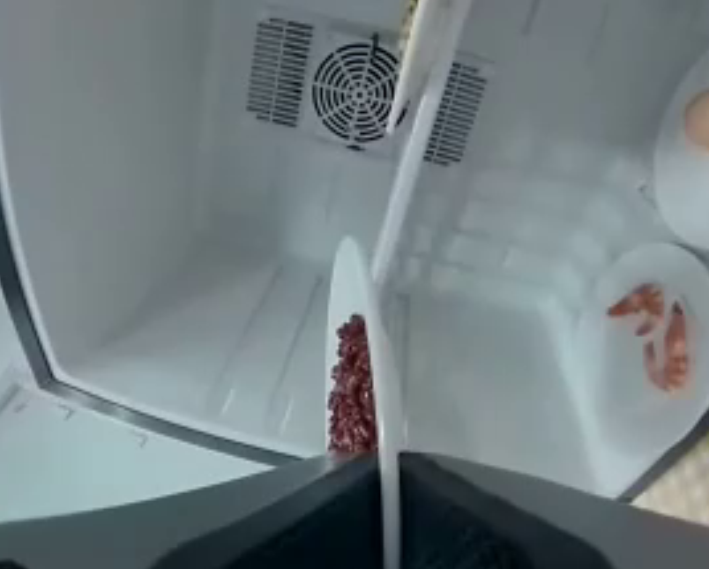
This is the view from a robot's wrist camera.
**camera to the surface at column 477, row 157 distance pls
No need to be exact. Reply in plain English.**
33 cm or so.

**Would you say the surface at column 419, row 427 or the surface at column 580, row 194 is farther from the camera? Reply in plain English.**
The surface at column 580, row 194 is further away.

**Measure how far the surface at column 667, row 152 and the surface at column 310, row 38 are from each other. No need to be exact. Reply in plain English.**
Estimated: 29 cm.

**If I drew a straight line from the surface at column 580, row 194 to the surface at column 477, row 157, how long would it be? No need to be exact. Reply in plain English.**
Just about 10 cm.

